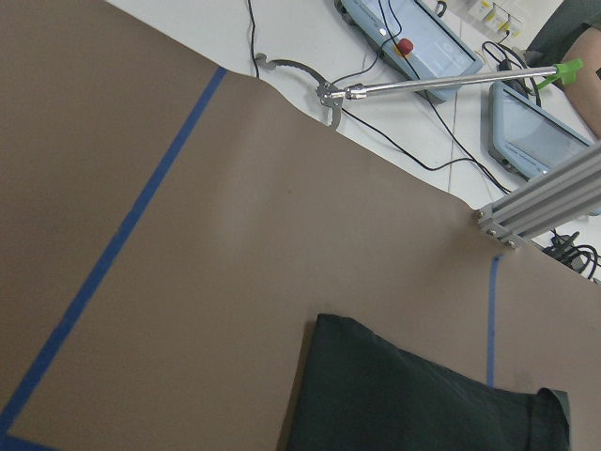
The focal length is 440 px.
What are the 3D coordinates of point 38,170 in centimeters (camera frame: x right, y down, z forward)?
(-20.9, -4.6, 34.7)

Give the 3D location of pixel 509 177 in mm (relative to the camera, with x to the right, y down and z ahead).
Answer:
(401, -98, 840)

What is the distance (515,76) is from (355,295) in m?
0.697

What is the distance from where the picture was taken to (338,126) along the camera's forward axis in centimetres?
65.6

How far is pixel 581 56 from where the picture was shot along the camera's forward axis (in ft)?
3.669

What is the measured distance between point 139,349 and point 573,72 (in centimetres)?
105.9

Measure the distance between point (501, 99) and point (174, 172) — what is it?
0.757m

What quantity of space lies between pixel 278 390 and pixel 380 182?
0.891 ft

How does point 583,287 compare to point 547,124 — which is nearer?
point 583,287

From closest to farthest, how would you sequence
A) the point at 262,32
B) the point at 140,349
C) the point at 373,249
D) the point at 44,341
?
the point at 44,341, the point at 140,349, the point at 373,249, the point at 262,32

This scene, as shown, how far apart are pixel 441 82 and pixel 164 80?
1.717ft

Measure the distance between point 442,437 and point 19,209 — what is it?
16.13 inches

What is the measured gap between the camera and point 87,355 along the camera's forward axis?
307 millimetres

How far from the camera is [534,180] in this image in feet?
1.635

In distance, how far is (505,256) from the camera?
563 mm

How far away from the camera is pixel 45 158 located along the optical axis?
0.353 meters

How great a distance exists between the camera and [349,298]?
0.429m

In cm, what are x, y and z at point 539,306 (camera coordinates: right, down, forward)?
(30.2, 10.0, 55.2)

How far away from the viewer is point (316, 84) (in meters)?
0.704

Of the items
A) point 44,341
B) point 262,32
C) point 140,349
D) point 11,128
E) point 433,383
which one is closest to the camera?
point 44,341

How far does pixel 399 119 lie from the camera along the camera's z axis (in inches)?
30.11

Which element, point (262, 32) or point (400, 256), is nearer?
point (400, 256)

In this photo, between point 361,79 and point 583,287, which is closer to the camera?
point 583,287
